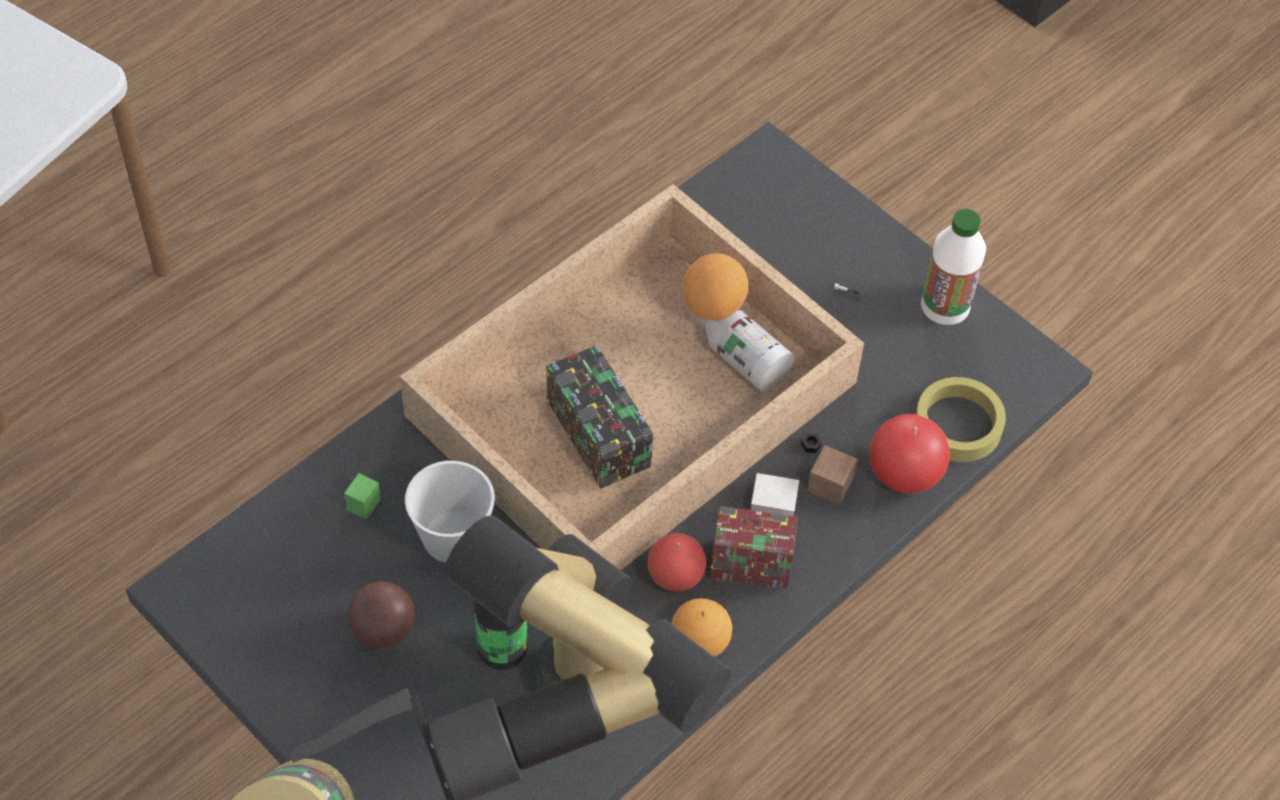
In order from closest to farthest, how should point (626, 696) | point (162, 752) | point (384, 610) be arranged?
point (626, 696) → point (384, 610) → point (162, 752)

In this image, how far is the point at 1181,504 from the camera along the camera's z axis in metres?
3.245

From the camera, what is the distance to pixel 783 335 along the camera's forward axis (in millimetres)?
2334

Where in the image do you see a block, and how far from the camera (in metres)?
(774, 495), 2.194 metres

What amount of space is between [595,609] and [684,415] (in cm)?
56.7

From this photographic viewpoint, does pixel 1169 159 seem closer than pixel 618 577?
No

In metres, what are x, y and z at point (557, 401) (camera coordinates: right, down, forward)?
(-0.089, 0.002, 2.234)

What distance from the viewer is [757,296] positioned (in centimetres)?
233.4

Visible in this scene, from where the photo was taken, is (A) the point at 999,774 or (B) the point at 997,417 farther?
(A) the point at 999,774

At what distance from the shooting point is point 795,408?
2.221 m

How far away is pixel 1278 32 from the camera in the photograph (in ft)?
12.574

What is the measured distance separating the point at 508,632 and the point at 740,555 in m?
0.255

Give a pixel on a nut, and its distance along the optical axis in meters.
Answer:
(811, 447), 2.241 meters

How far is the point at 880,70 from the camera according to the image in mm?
3749

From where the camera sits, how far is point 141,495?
319.8 cm

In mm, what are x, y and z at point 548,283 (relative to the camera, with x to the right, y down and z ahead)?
(-100, -128, 2275)

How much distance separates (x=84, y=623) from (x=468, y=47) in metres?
1.290

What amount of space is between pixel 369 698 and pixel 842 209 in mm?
820

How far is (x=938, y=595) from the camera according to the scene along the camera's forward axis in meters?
3.140
